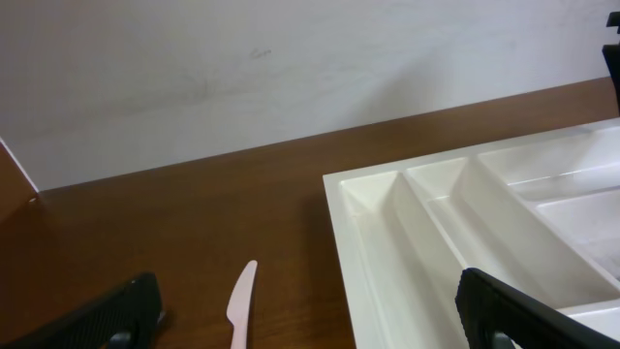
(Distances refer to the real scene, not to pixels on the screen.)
### how far the spot at column 432, row 165 from the spot at column 184, row 60
~44.8 centimetres

### Check if the spot at column 94, row 225 is closer to camera than the spot at column 131, row 247.
no

### Estimate the camera's range to the spot at column 480, row 97.
~61.4 centimetres

### Could you estimate how far the spot at column 184, row 60 is from the camera?
~54.9 centimetres

### How much distance lies between the spot at column 131, row 247 and the spot at column 501, row 68, point to point?
~69.3 centimetres

### Let me know the depth of the spot at column 432, row 165.
~36.9 centimetres

### How far back from the lens is the spot at column 501, row 68?
~59.0 centimetres

### Length of the straight line joining the spot at column 480, row 97 and the spot at column 566, row 326?
~64.9 centimetres

